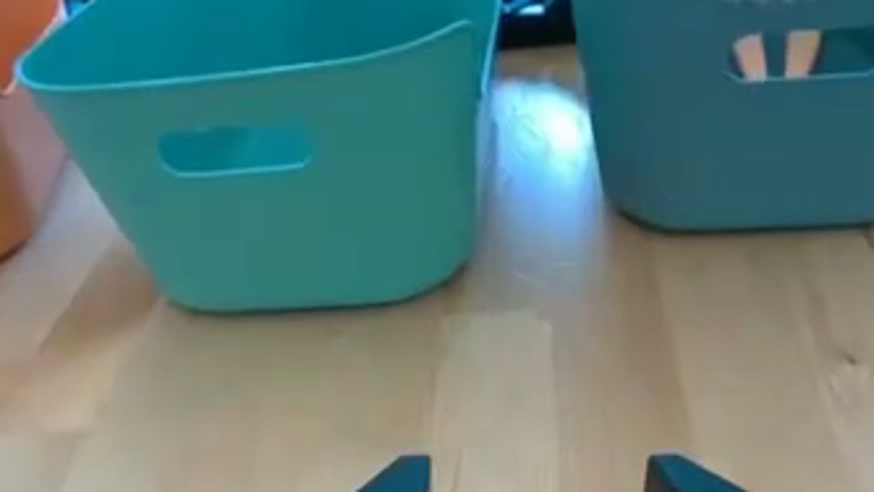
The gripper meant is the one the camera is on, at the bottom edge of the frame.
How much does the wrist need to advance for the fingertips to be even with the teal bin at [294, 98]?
21.6cm
